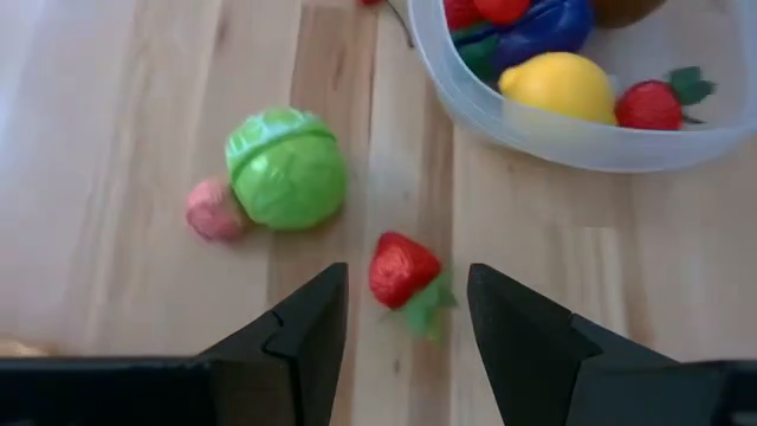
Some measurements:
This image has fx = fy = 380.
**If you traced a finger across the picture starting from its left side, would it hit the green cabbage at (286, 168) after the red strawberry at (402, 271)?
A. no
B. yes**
A.

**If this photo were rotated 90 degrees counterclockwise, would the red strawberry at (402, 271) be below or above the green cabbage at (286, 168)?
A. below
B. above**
B.

